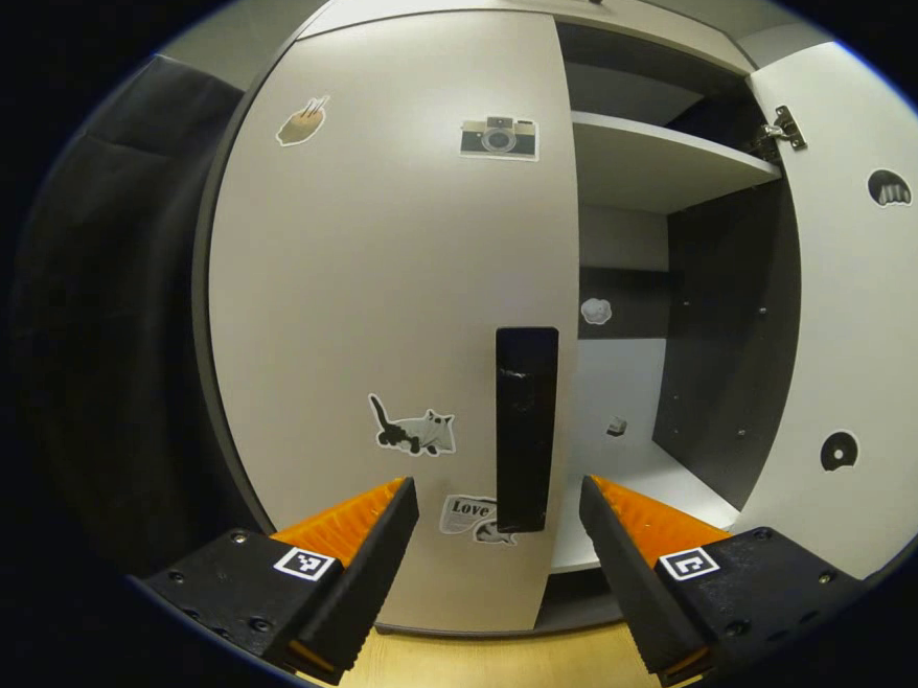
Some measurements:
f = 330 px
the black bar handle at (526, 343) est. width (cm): 2.9
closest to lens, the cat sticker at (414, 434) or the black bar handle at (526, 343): black bar handle
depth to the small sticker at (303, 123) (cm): 15.5
